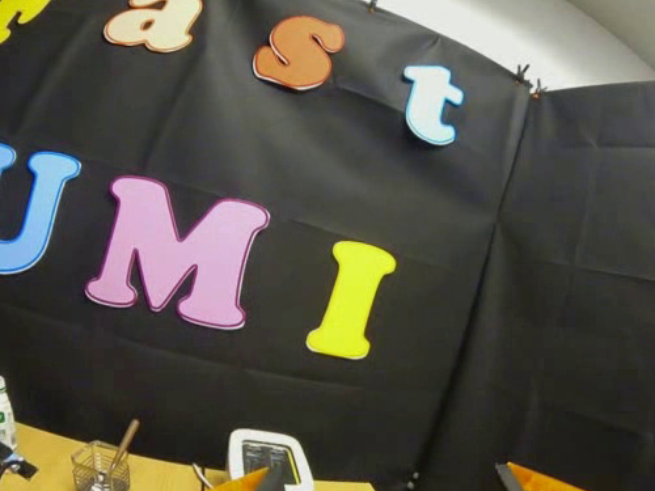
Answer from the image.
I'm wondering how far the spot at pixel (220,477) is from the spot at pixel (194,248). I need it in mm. 565 mm.
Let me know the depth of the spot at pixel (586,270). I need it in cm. 88.6 cm.
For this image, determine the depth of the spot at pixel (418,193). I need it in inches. 43.9 in.
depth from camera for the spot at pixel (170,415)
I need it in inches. 34.5 in.
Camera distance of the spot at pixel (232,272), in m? 0.956 m.
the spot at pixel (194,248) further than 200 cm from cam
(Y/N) N.
